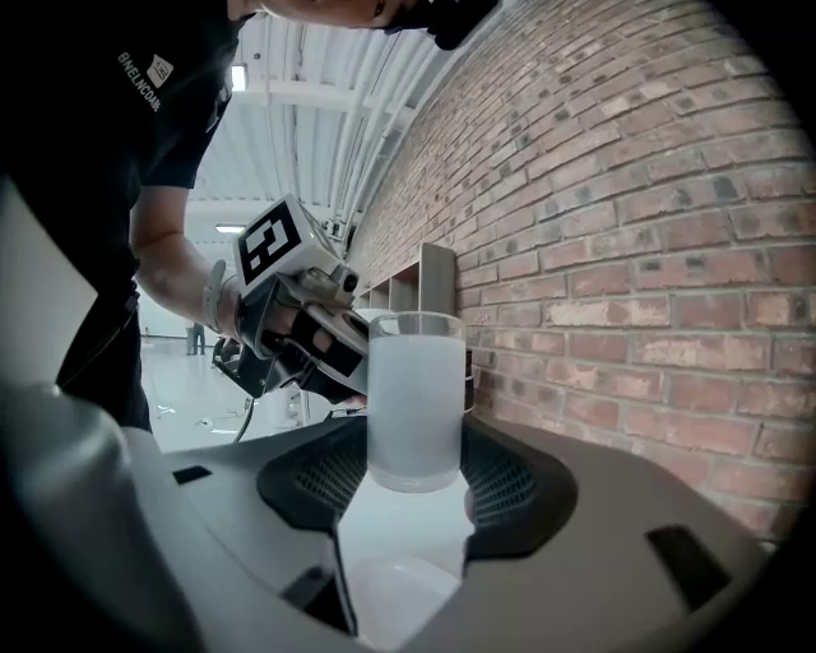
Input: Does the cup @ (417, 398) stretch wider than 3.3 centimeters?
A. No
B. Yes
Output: B. Yes
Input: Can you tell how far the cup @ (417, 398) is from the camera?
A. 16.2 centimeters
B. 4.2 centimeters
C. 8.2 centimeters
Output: C. 8.2 centimeters
